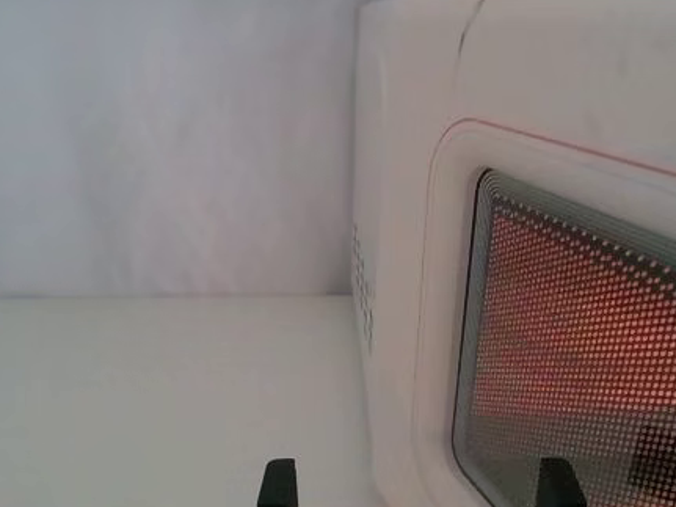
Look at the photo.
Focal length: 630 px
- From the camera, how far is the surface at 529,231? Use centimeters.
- The surface at 529,231 sits about 19.4 centimeters away.
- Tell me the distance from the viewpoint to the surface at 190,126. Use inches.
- Depth: 20.7 inches.
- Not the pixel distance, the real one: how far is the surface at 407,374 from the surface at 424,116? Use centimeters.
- Close to 11.8 centimeters.
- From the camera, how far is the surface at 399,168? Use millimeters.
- Approximately 254 millimeters.
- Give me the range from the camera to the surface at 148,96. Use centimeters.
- About 51.6 centimeters from the camera.
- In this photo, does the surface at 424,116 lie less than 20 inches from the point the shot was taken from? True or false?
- true
